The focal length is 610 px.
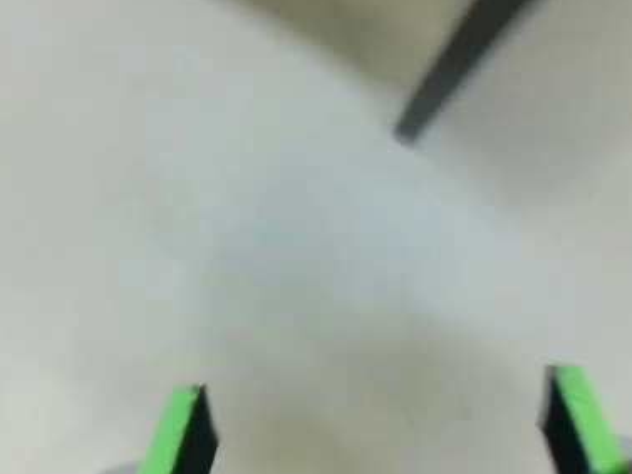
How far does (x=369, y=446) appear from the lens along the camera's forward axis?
0.840 feet

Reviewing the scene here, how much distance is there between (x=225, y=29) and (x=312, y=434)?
189 millimetres

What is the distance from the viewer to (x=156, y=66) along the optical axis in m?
0.27

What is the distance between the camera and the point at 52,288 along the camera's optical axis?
0.27m

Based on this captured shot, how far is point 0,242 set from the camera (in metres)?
0.27

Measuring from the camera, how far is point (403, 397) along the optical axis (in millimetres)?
257

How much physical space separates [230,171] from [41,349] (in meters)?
0.12

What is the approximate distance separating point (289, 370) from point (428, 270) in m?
0.07

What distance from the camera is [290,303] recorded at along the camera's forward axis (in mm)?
262

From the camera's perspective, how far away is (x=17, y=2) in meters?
0.28

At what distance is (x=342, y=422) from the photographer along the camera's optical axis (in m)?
0.26

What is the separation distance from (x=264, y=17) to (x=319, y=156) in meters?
0.07

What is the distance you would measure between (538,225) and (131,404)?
0.20 metres

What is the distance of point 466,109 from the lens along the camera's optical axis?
26.4 cm

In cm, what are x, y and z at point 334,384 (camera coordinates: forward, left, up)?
(25.9, -0.8, -6.4)

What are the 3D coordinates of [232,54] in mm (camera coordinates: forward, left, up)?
(272, 39, 85)

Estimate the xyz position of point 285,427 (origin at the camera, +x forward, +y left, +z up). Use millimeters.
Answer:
(259, 13, -84)

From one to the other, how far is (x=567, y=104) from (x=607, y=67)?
3.1 centimetres
